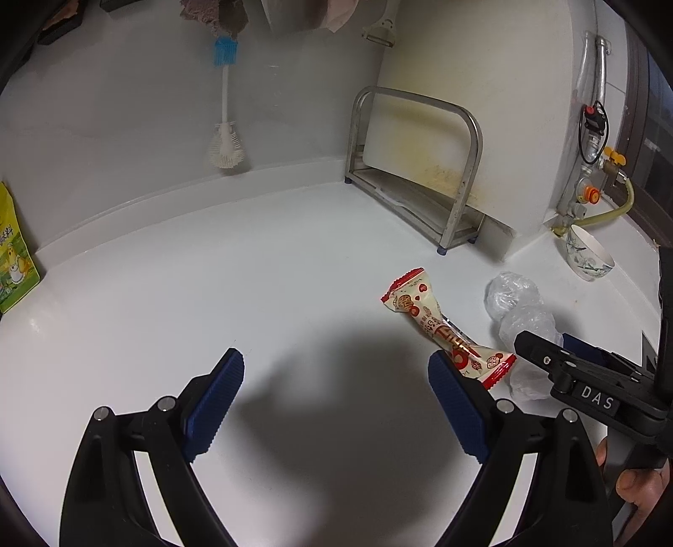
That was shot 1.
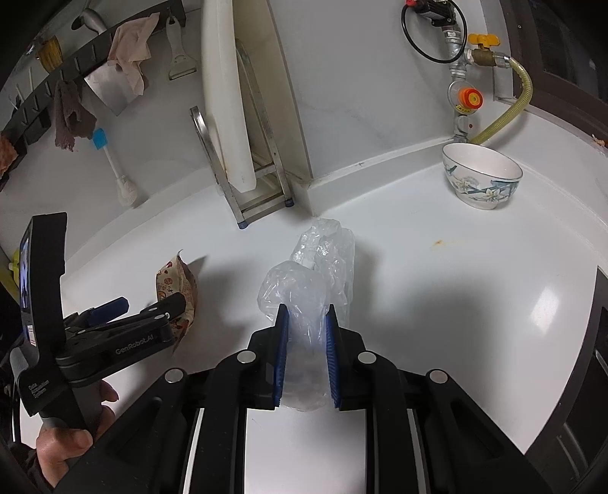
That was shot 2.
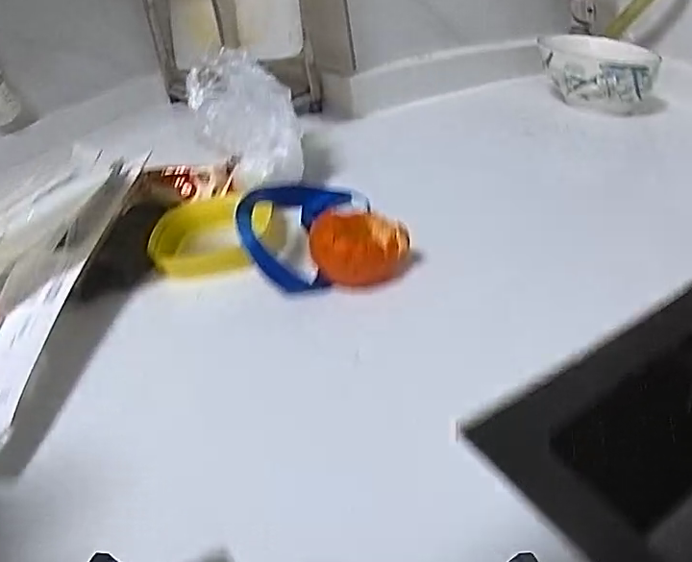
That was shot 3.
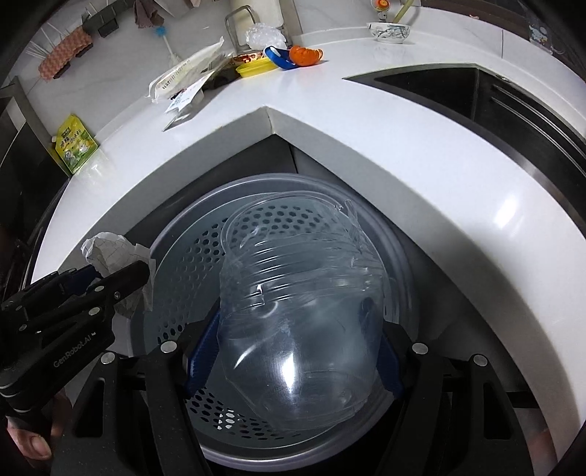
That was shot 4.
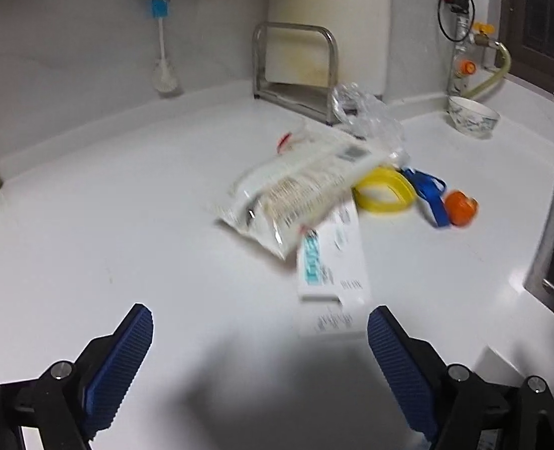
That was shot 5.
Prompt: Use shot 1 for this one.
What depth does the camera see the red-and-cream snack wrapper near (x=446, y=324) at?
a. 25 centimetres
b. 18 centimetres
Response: b.

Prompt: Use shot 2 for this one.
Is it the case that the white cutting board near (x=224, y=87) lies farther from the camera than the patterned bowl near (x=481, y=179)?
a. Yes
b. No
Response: b.

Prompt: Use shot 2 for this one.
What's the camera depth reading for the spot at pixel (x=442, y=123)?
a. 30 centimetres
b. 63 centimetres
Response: a.

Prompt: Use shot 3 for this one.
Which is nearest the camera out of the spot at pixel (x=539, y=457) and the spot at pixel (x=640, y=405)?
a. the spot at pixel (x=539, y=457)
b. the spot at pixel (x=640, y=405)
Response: a.

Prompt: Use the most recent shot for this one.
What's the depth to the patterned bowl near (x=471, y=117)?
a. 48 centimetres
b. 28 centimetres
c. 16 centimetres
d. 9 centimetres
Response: a.

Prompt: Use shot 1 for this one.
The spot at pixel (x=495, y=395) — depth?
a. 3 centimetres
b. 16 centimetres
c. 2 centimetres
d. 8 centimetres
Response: b.

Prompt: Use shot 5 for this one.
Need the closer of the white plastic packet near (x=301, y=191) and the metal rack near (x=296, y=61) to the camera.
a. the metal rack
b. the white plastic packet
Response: b.

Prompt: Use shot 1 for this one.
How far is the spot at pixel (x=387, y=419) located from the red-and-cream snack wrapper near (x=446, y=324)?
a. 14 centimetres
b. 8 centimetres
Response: b.

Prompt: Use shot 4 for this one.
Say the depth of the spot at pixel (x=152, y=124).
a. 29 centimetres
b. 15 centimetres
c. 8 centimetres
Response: a.

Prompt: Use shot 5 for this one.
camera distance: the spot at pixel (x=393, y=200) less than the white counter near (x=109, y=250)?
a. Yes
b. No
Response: b.

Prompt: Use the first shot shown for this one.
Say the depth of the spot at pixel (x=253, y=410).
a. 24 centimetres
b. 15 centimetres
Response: b.

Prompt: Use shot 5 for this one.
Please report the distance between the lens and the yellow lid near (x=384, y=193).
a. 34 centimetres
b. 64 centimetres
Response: a.

